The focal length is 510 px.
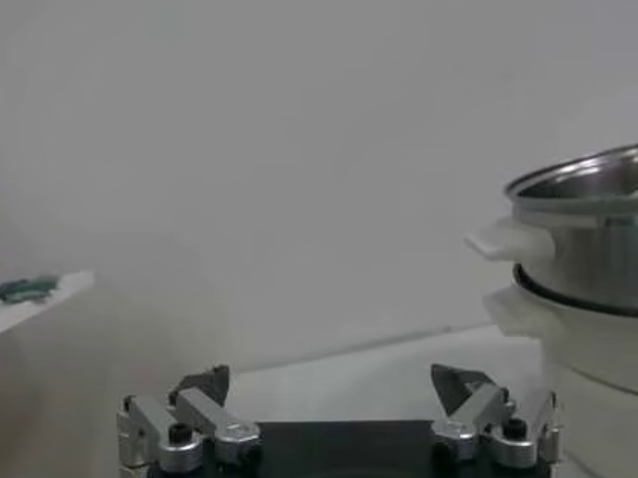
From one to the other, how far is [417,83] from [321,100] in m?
0.127

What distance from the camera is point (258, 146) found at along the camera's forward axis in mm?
692

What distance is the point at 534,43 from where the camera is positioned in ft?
2.112

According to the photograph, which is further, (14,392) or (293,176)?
(14,392)

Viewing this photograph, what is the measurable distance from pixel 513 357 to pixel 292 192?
0.351 meters

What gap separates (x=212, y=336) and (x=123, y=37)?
43.6 cm

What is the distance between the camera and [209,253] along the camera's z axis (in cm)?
72.2

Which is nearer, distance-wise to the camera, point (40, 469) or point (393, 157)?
point (393, 157)

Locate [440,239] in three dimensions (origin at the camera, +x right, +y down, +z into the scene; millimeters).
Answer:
(166, 1, 695)

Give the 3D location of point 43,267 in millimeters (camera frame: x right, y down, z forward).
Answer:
(-415, 43, 743)

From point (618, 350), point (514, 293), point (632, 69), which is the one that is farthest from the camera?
point (632, 69)

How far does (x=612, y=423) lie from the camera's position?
33.4 centimetres

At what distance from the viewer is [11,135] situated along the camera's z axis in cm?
71.7

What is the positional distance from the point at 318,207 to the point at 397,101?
0.572ft

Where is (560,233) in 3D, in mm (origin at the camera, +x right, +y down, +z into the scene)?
(158, -3, 332)

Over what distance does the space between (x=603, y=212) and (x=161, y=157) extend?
1.870 ft

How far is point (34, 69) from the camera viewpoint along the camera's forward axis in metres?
0.700

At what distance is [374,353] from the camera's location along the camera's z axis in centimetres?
70.1

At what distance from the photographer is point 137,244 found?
28.64 inches

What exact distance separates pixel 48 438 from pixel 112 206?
403mm

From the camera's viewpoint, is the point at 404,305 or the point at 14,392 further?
the point at 14,392

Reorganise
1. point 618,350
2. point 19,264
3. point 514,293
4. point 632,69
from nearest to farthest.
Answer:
point 618,350 → point 514,293 → point 632,69 → point 19,264

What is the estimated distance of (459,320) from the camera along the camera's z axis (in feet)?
2.347
